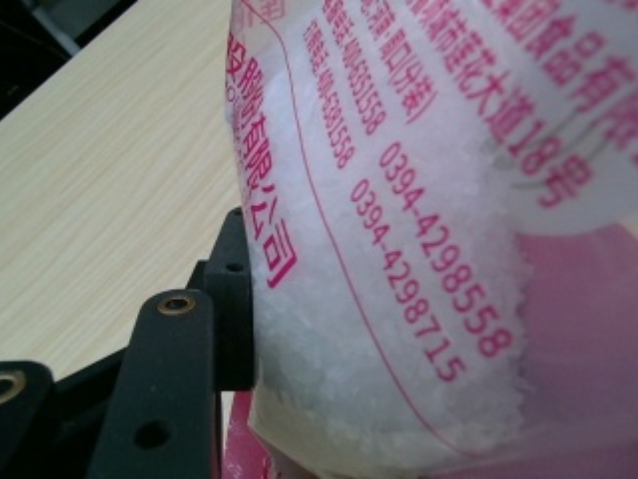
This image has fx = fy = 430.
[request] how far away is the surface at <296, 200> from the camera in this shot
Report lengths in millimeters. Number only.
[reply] 77
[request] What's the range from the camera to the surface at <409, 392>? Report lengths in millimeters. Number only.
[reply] 61
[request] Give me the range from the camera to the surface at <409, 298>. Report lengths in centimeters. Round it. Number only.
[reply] 6
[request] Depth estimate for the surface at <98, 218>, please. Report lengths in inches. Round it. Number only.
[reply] 11
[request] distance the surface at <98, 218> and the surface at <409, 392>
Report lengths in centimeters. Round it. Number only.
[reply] 26
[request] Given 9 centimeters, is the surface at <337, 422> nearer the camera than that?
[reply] yes
